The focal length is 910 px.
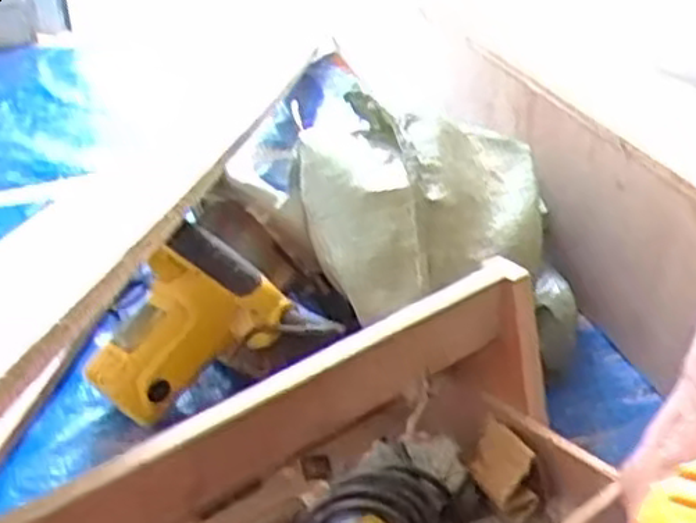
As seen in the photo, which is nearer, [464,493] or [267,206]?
[464,493]

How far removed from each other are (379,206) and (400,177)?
0.034 meters

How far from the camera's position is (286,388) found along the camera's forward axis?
557mm

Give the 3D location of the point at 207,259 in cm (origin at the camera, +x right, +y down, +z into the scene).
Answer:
(-11.4, -0.2, 75.1)

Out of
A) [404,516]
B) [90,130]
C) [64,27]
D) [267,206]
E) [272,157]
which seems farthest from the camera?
[64,27]

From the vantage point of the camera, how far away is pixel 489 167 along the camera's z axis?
2.716 ft

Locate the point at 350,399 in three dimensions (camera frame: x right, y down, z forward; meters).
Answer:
(0.002, 0.092, 0.608)

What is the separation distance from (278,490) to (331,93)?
3.185ft

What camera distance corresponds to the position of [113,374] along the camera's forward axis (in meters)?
0.784

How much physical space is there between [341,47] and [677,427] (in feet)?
4.818

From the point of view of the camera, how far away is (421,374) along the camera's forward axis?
641 millimetres

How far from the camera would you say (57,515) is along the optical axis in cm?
47.6

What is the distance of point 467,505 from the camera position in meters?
0.716

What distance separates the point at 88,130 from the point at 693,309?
1.048m

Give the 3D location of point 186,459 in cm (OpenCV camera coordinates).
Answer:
(-9.2, 11.3, 52.6)

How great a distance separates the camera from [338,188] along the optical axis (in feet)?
2.518

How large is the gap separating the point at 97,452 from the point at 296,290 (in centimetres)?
22.9

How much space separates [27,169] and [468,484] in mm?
897

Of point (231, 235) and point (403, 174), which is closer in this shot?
point (403, 174)

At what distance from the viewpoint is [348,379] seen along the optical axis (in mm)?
596

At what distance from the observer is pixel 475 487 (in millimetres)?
699

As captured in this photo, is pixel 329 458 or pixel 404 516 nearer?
pixel 404 516

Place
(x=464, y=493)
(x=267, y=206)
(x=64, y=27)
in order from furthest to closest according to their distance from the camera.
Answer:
1. (x=64, y=27)
2. (x=267, y=206)
3. (x=464, y=493)
